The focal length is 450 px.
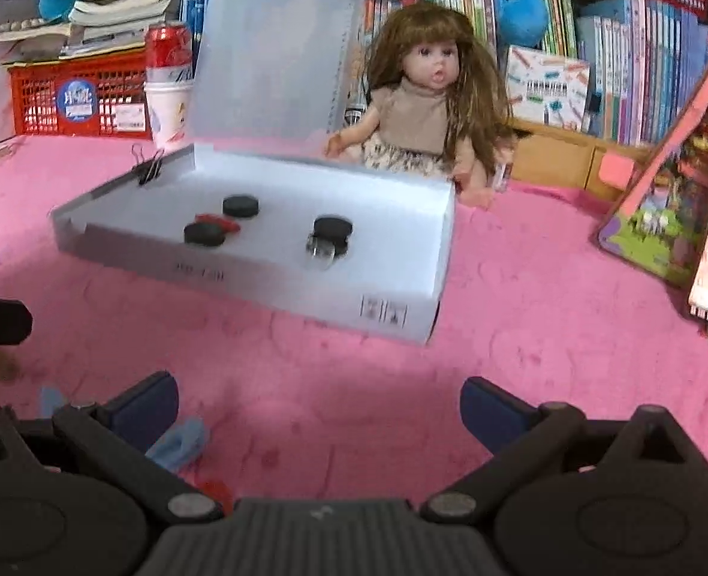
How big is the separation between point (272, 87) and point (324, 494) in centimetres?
50.4

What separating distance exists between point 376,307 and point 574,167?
0.443 m

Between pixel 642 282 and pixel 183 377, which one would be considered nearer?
pixel 183 377

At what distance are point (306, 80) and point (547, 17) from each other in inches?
13.22

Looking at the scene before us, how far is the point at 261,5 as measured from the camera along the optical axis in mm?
505

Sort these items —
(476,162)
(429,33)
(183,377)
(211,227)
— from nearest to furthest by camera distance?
1. (183,377)
2. (211,227)
3. (429,33)
4. (476,162)

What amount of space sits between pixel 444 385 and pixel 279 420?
0.093 metres

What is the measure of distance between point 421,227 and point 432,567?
0.374 m

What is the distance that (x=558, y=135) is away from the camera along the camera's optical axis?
1.735 ft

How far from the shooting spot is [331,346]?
25.8 centimetres

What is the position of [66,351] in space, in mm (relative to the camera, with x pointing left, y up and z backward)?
(167, -39, -220)

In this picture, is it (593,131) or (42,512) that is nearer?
(42,512)

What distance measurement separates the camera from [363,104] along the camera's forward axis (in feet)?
1.758

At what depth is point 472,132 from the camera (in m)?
0.484

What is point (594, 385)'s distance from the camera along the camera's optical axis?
248 mm

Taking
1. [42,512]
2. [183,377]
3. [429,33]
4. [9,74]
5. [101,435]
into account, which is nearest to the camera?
[42,512]

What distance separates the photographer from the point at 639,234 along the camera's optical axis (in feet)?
1.295

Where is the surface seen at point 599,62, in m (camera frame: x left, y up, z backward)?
(-0.340, 0.300, -0.485)

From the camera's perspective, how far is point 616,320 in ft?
1.027

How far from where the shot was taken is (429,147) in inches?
19.88

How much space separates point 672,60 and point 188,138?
71.6cm

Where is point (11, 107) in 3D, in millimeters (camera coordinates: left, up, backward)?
(654, 343, -617)
